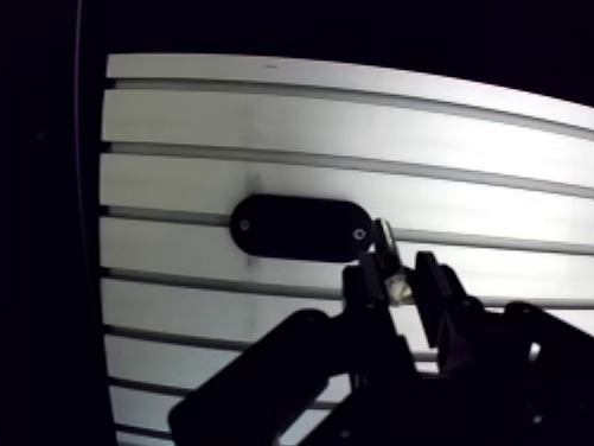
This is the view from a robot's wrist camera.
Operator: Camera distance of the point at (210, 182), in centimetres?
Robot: 33.1 centimetres
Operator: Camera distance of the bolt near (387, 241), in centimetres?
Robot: 18.8 centimetres
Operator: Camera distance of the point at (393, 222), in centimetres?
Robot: 33.4 centimetres
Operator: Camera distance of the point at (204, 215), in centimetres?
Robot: 34.0 centimetres
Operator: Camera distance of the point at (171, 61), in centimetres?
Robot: 31.6 centimetres
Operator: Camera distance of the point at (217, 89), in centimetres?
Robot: 32.5 centimetres
